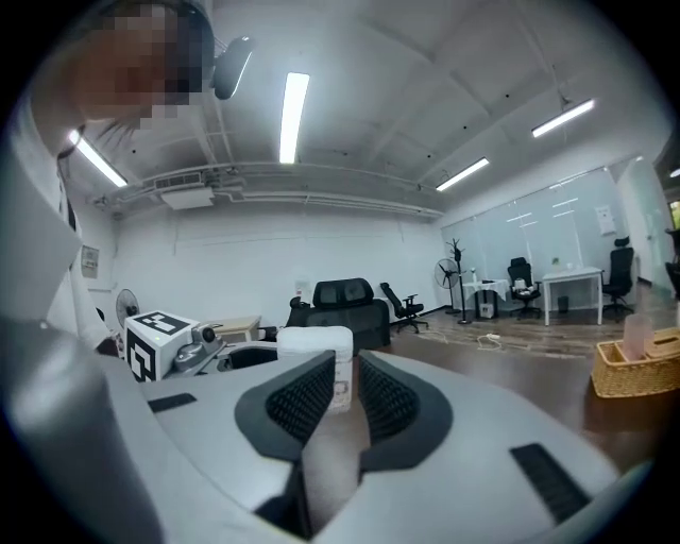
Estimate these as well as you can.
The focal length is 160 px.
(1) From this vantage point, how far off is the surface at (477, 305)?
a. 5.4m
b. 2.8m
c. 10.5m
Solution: b
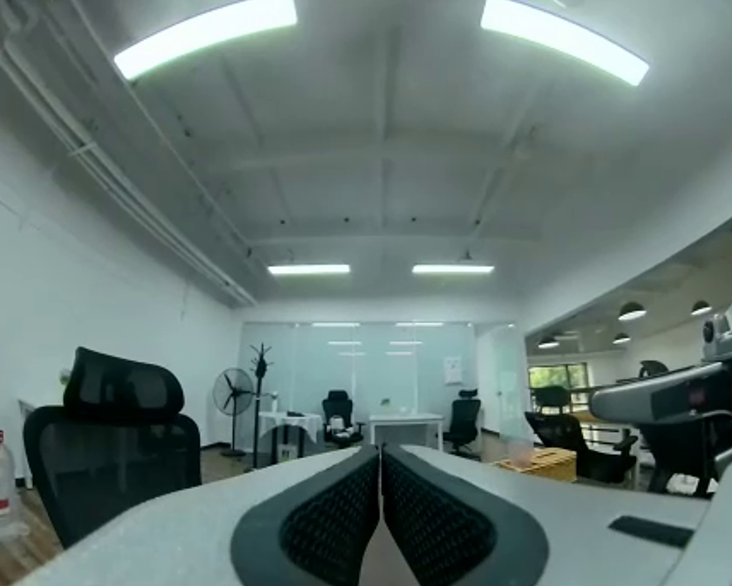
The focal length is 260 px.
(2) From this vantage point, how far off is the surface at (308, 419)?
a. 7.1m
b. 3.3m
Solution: b
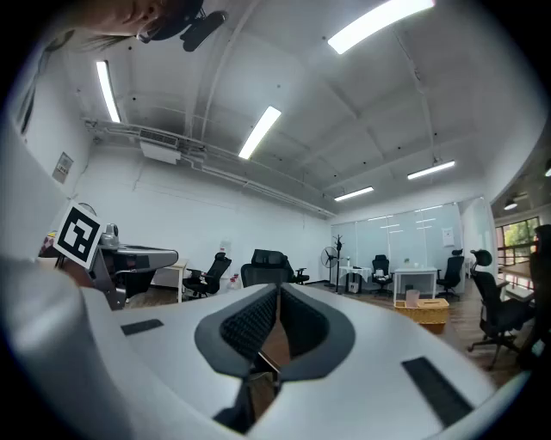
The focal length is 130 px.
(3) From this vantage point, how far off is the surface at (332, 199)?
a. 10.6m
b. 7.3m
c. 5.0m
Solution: c
